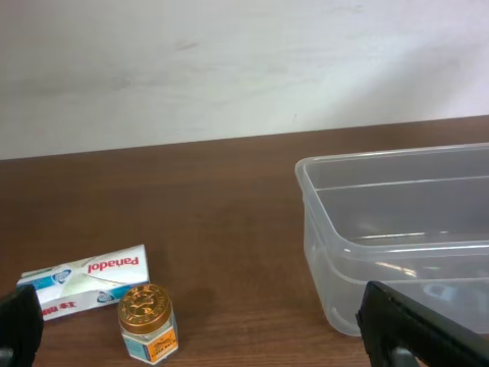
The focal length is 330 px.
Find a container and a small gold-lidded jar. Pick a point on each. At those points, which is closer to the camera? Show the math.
Container: pixel (417, 212), depth: about 32.4 cm
Small gold-lidded jar: pixel (147, 320), depth: about 23.4 cm
Comparison: 23.4 < 32.4
Answer: small gold-lidded jar
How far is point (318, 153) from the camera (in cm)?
53.8
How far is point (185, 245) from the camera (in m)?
0.375
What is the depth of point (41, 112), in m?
0.608
